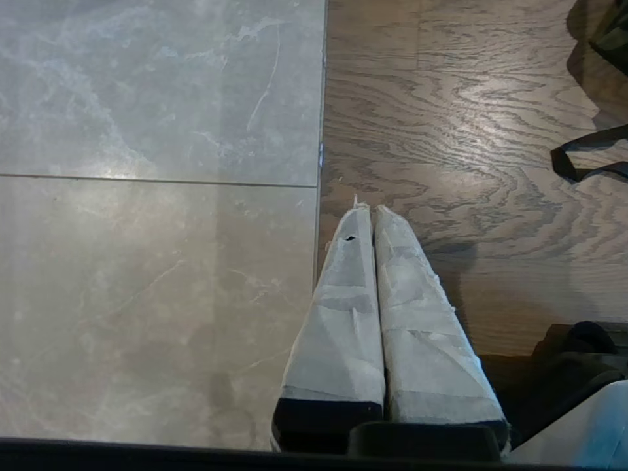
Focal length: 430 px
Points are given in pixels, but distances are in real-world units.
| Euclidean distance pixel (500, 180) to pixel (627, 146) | 17.8 centimetres. |
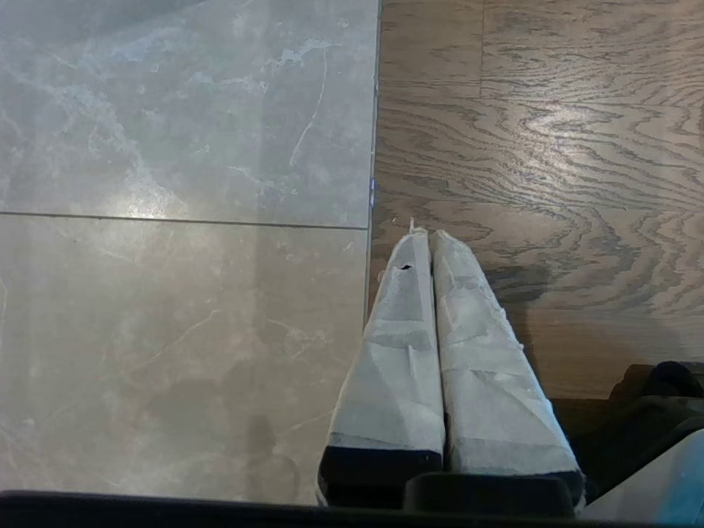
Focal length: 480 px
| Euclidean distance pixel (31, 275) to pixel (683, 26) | 87.8 centimetres. |
